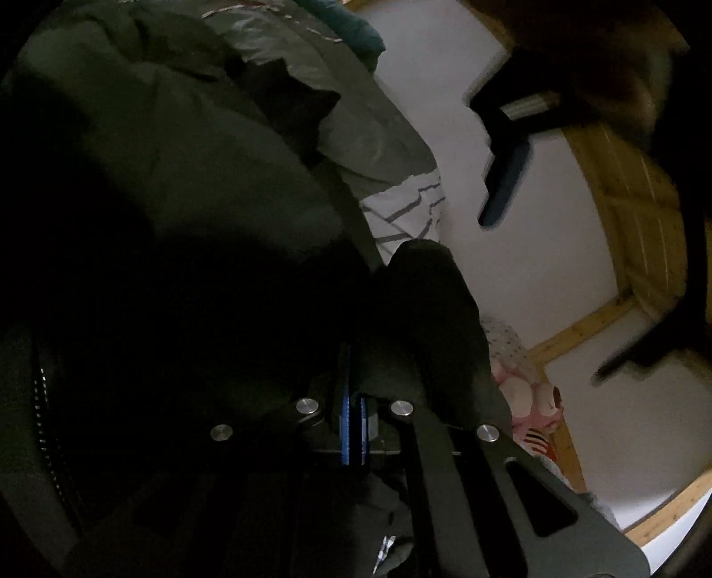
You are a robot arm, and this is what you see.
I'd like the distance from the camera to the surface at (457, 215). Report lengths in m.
Approx. 1.126 m
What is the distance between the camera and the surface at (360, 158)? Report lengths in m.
Approx. 0.396 m
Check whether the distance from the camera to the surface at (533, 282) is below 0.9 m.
No
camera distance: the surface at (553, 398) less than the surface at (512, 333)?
Yes
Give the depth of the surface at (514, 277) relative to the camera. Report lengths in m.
Approx. 1.178 m
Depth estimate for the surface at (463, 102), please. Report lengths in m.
Approx. 0.902 m
